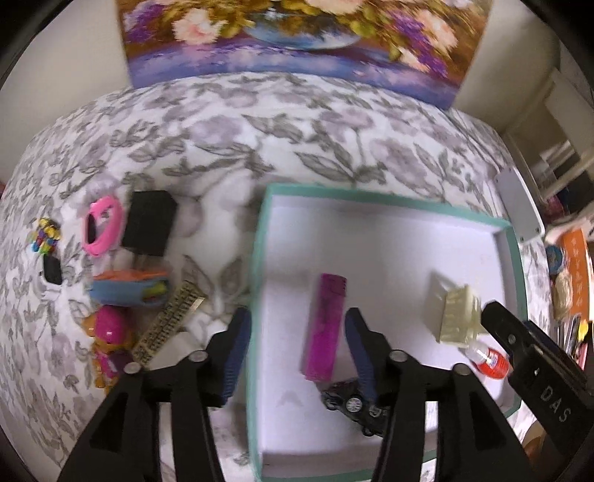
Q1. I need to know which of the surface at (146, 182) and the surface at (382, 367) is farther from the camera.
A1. I think the surface at (146, 182).

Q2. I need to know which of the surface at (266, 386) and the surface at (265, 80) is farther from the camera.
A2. I think the surface at (265, 80).

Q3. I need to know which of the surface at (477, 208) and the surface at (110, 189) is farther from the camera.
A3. I think the surface at (477, 208).

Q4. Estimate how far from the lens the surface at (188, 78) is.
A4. I'd estimate 266mm.

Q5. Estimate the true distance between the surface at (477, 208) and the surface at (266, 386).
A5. Straight line: 314mm.

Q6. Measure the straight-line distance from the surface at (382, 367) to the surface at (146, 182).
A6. Close to 257mm.

